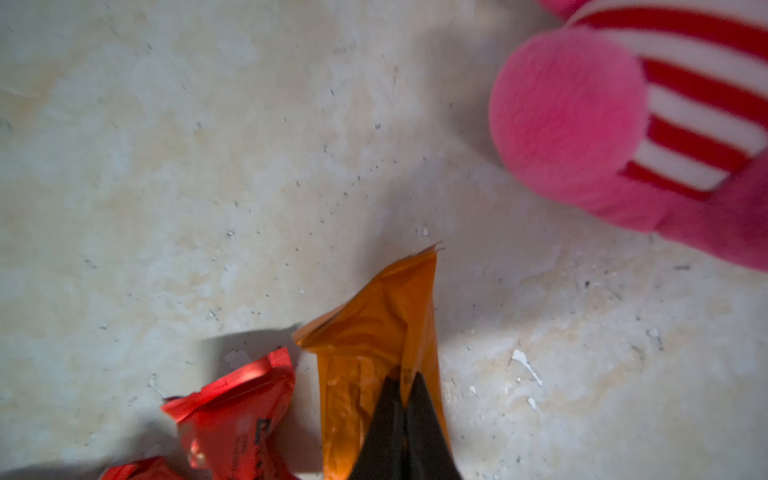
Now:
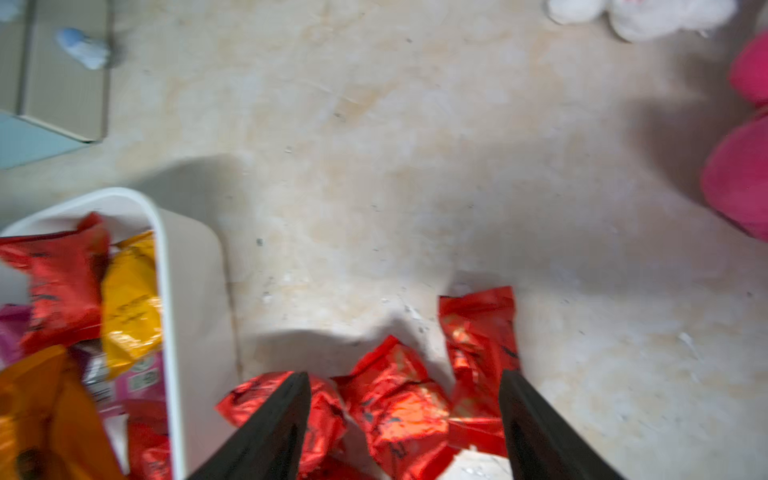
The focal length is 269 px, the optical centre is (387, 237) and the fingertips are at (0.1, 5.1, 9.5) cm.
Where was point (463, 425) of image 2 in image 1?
out of view
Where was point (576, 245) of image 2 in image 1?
[376, 263]
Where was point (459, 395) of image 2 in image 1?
out of view
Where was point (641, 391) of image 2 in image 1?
[475, 436]
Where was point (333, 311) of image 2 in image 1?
[58, 431]
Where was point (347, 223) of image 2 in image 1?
[52, 296]
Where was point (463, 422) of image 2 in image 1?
out of view
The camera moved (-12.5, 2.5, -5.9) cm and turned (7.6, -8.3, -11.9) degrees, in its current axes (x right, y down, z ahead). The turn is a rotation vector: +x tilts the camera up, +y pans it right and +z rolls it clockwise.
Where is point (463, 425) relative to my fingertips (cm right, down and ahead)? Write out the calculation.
In image 1: out of view, so can't triangulate
Estimated depth: about 15.0 cm
Right of the camera: about 4.2 cm
Down from the camera: about 9.8 cm
From the fingertips = (right, down, depth) - fingertips = (4.2, 9.8, 15.0) - (0.1, 5.1, 9.5) = (4.1, 4.7, 5.5) cm
If I closed now, would that point be between the fingertips? no
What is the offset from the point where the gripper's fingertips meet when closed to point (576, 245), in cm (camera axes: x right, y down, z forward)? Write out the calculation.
In image 1: (376, 263)
Lens distortion: small
Without the rotation = (376, 263) rotated by (-7.6, 8.3, 11.9) degrees = (406, 301)
Shift in x = 406 - 576 = -170 px
Pixels from centre = 406 - 387 = 19 px
Depth = (focal length * move right - pixels from centre * move ahead) / shift = (269 * (-12.5) - 19 * (-5.9)) / (-170) = (-3362.5 - (-112.1)) / (-170) = -3250.4 / (-170) = 19.1 cm
Right of the camera = (x - centre x) * depth / focal length = (576 - 387) * 19.1 / 269 = 13.4 cm
Down from the camera = (y - centre y) * depth / focal length = (245 - 237) * 19.1 / 269 = 0.6 cm
From the fingertips = (right, down, depth) - fingertips = (13.4, 0.6, 19.1) - (0.1, 5.1, 9.5) = (13.3, -4.5, 9.6) cm
If I closed now, would that point be between the fingertips? no
